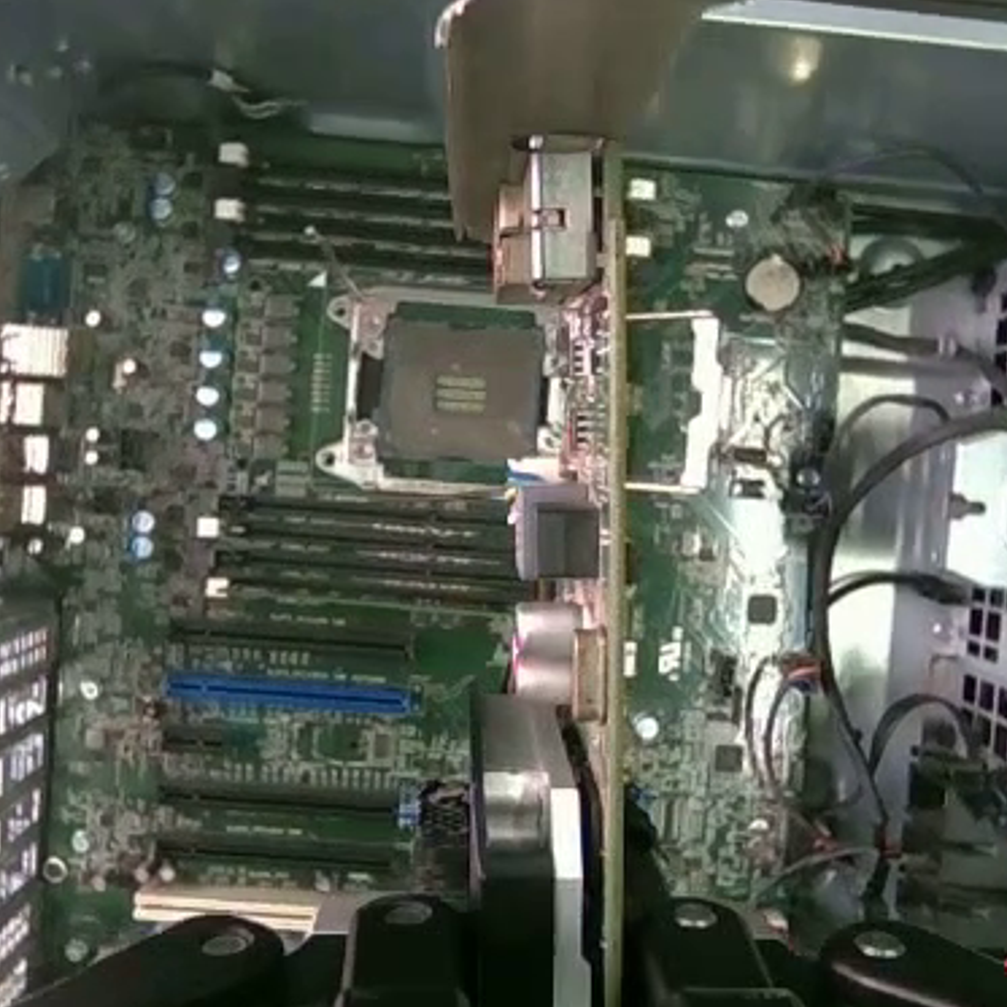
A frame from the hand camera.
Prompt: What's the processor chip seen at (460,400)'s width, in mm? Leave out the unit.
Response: 59

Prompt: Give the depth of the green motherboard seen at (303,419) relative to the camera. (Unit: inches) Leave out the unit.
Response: 15.5

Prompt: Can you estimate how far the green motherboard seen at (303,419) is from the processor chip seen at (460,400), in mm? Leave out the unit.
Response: 58

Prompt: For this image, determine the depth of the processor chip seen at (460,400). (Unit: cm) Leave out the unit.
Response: 39.4

